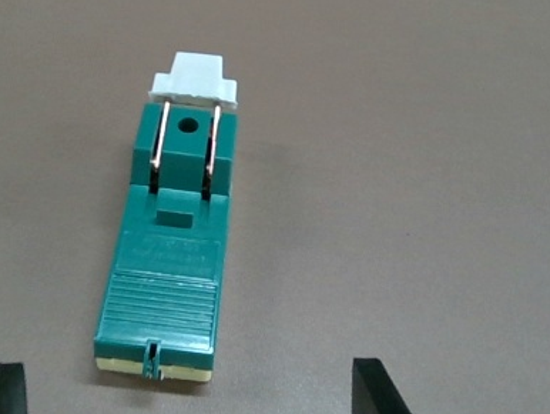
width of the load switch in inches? 1.7 in.
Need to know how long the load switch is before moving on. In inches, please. 5.6 in.
